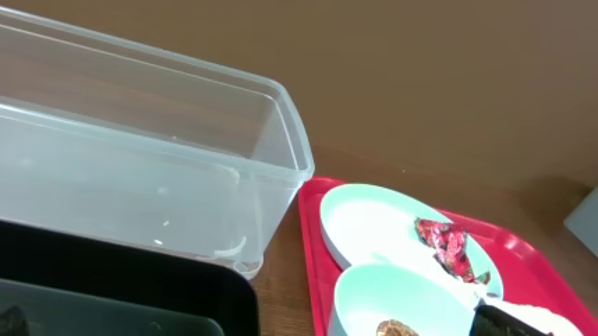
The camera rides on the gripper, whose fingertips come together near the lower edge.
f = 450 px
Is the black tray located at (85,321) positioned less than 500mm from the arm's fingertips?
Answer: yes
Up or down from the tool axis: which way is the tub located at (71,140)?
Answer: down
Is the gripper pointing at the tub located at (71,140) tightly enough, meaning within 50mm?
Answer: no
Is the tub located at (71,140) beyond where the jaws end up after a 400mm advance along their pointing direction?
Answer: no
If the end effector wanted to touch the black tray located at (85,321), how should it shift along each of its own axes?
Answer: left: 104mm, down: 137mm and forward: 140mm
